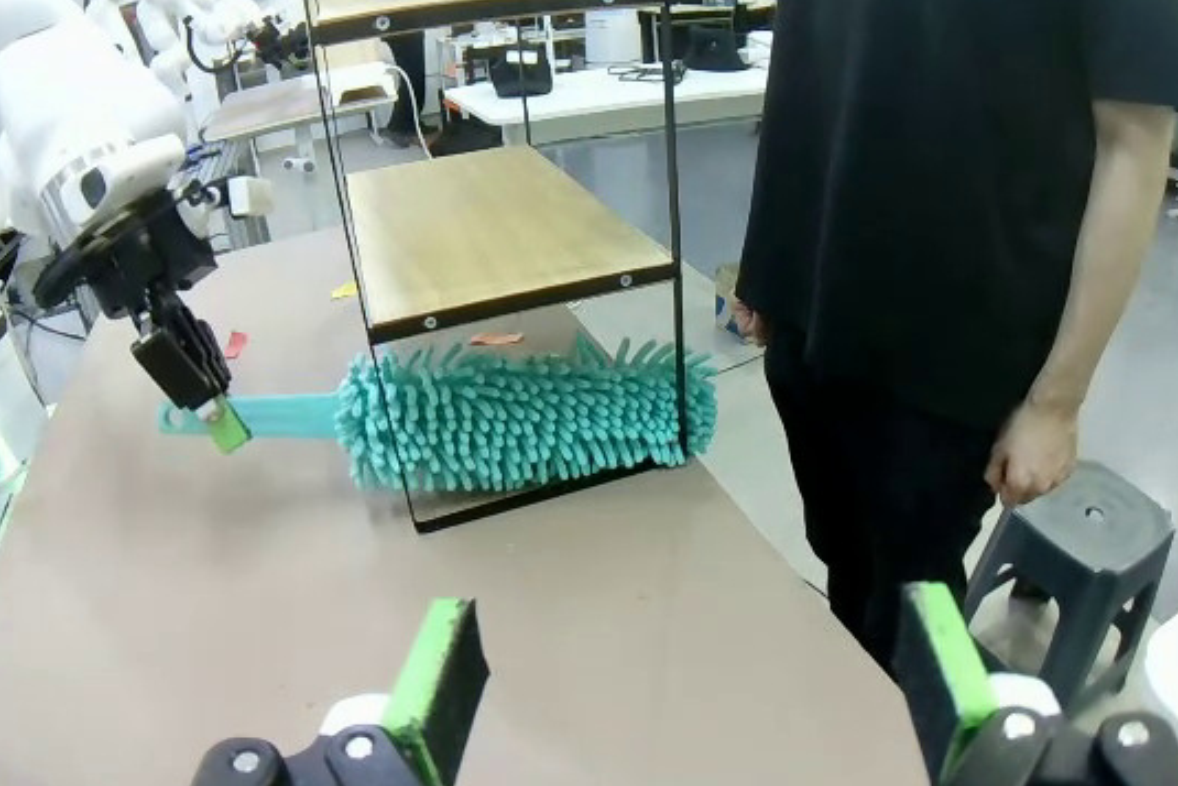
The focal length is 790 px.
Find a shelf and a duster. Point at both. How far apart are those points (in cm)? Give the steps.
Shelf: pixel (496, 227), depth ~ 60.3 cm
Duster: pixel (527, 419), depth ~ 55.8 cm
Difference across the image ~ 15.0 cm
Depth difference = 60.3 - 55.8 = 4.5 cm
Distance = sqrt(difference across the image**2 + depth difference**2) = sqrt(15.0**2 + 4.5**2) = 15.7 cm
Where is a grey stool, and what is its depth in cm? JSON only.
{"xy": [1088, 536], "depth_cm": 105.4}
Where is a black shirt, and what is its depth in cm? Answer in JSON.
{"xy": [956, 111], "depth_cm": 52.9}
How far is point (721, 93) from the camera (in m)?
2.06
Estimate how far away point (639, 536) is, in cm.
53.0
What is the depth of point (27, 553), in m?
0.51
